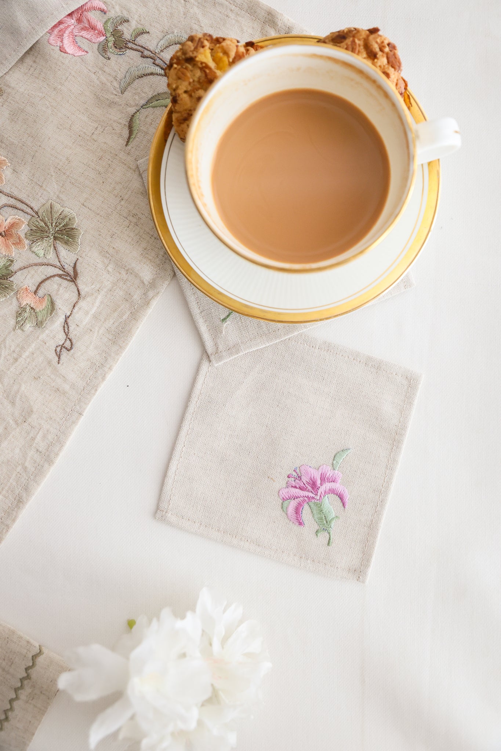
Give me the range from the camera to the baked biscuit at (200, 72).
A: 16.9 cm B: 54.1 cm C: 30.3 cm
C
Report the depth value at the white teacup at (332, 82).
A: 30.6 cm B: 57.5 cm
A
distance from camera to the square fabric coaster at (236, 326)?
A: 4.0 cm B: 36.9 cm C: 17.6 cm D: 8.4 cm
B
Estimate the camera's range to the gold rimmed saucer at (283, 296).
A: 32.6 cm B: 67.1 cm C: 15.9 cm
A
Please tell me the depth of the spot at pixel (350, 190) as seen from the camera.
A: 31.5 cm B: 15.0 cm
A
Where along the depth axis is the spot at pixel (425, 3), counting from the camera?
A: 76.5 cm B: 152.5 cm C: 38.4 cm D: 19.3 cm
C
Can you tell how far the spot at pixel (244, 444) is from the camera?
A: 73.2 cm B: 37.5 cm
B
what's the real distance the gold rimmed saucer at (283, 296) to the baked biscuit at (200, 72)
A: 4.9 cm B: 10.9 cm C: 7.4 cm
B
